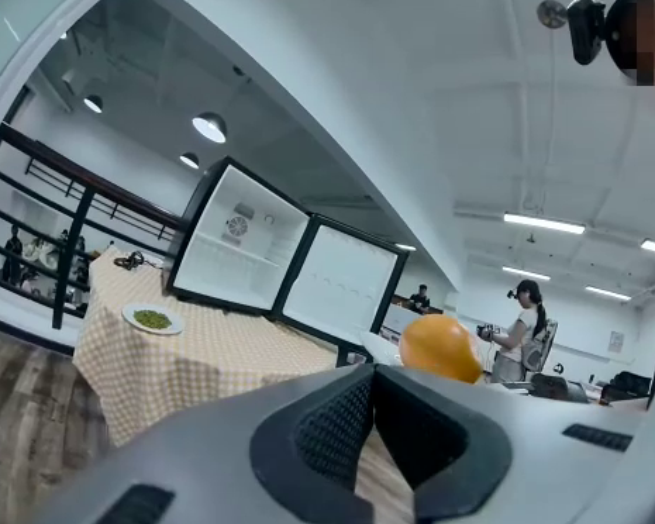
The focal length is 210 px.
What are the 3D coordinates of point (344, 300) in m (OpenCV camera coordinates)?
(0.065, 0.154, 0.834)

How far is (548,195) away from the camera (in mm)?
2369

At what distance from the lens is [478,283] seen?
507.0 cm

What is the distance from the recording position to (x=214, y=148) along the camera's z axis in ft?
13.881

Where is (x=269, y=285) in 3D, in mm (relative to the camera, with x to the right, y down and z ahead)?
(-253, 101, 935)

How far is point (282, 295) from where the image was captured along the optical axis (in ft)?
2.842

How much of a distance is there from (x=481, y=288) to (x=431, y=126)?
4.638 meters

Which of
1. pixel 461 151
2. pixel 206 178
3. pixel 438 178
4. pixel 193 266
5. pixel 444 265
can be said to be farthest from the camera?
pixel 444 265

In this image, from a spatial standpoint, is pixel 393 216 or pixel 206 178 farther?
pixel 393 216

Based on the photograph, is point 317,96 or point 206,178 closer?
point 206,178

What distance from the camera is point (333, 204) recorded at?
16.569ft

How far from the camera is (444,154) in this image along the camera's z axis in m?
2.989

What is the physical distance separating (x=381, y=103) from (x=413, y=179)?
1.191m

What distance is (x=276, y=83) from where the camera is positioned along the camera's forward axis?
4.420ft

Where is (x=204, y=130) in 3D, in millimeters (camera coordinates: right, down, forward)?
(-1750, -1770, 2547)

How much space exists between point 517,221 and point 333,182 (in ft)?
11.543

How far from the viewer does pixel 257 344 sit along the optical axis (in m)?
0.624

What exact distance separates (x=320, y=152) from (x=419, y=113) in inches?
70.61

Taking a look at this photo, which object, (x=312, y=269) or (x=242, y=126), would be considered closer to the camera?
(x=312, y=269)

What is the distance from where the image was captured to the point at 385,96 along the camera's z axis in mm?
2022

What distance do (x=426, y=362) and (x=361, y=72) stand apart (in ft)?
8.487

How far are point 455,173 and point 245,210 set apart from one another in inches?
149.83

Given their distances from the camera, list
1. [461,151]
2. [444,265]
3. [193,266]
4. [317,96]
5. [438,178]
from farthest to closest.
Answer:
[444,265] → [438,178] → [461,151] → [317,96] → [193,266]
